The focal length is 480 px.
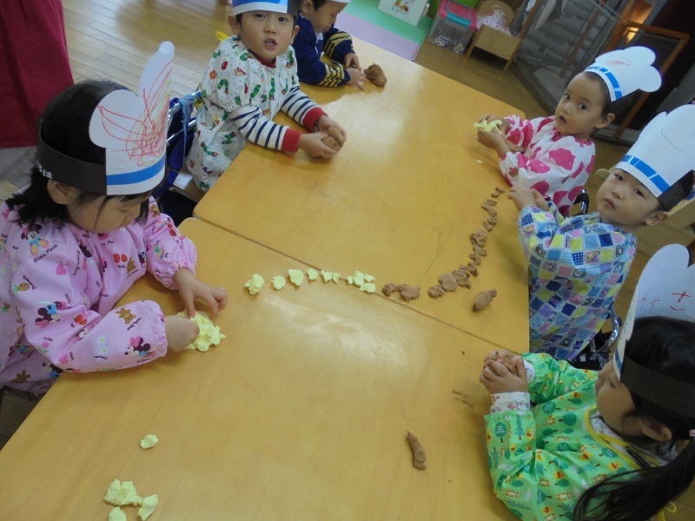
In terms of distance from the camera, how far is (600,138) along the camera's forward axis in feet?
15.0

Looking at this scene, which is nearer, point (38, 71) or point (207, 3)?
point (38, 71)

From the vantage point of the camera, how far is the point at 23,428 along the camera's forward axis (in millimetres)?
729

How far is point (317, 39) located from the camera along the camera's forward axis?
1.89m

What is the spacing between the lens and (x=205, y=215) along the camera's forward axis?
1.18 metres

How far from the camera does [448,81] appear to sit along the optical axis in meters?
2.18

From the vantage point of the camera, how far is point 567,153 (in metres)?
1.75

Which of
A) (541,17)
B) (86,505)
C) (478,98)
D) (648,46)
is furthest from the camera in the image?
(541,17)

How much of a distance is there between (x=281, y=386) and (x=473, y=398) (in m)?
0.43

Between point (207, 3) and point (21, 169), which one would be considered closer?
point (21, 169)

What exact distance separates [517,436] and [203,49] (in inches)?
135

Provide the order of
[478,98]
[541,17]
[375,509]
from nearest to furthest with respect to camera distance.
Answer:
1. [375,509]
2. [478,98]
3. [541,17]

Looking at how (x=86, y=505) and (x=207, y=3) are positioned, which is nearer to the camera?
(x=86, y=505)

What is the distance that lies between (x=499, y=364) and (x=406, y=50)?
13.7 feet

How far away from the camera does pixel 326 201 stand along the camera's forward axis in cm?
135

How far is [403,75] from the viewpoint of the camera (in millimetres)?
2057

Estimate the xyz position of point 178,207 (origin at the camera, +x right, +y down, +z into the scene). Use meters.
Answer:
(-0.57, -0.18, 1.62)

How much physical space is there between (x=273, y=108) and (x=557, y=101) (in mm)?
3854

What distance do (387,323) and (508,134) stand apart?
4.01 ft

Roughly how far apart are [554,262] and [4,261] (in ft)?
4.39

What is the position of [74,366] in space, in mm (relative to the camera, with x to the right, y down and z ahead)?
(-450, 174, 793)

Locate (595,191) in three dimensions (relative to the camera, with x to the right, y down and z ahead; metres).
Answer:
(1.94, -0.54, 3.77)

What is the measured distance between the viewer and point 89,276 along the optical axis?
92 centimetres
